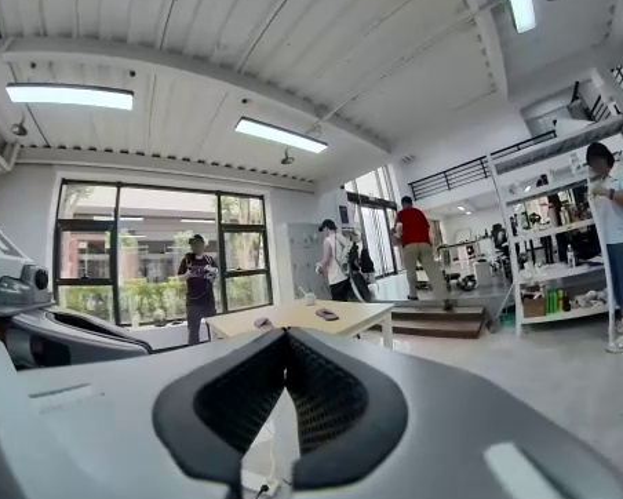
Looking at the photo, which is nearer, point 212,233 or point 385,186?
point 212,233

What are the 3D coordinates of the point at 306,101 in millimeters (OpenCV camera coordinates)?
(-24, -1574, 1873)

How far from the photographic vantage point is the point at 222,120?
6.349 feet

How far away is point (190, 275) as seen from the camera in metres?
2.168

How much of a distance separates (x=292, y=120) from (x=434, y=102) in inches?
72.83

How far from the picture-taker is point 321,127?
7.911 ft

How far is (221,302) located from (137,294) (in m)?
1.277

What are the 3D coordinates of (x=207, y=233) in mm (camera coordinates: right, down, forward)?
(-1693, -235, 3102)

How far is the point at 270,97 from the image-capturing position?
1549 mm

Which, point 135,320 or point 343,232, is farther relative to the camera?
point 343,232

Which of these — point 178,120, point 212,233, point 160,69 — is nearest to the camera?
point 160,69

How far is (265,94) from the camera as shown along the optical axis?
1.511 meters

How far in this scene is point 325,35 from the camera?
1119mm

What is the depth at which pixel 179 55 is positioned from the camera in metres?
0.988

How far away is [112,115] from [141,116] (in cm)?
32.7

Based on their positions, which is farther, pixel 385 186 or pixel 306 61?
pixel 385 186

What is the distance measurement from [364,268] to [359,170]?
2204mm

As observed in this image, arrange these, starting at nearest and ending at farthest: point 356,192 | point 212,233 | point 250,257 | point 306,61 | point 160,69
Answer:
point 160,69 → point 306,61 → point 212,233 → point 250,257 → point 356,192

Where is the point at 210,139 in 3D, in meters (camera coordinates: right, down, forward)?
(-1.297, -1.401, 2.234)

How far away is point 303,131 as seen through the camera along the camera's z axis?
244.9cm

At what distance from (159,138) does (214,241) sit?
177.6 cm

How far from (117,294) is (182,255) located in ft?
3.563

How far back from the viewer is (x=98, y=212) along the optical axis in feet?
6.500
